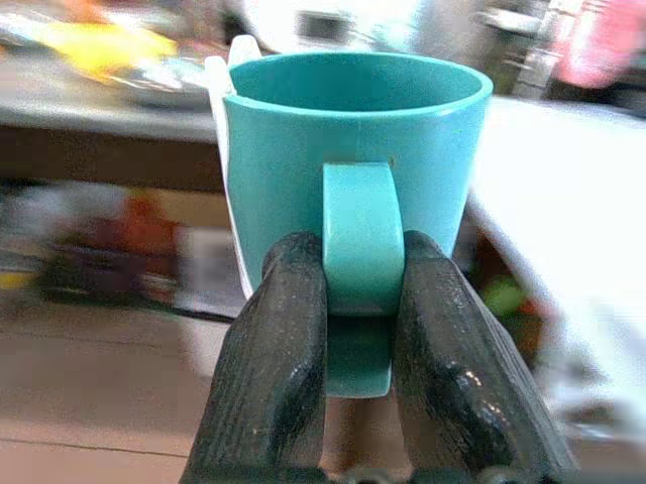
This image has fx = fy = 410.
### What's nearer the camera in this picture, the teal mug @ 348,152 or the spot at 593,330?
the teal mug @ 348,152

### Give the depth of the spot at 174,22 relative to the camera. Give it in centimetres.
92.3 cm

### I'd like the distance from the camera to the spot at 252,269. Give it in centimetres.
12.5 cm

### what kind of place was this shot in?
A cluttered indoor room with counters or tables

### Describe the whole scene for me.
Two dark gripper fingers are closed around the handle of a teal mug, with something thin and white along the mug's left side. Behind it, a blurry counter or table on the left is covered in assorted items, and there's a bright white surface on the right. More clutter sits below, above a tan floor.

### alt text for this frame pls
A robot gripper's dark fingers hold a teal mug by its handle in front of a blurry, cluttered room.

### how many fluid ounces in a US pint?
16 fluid ounces

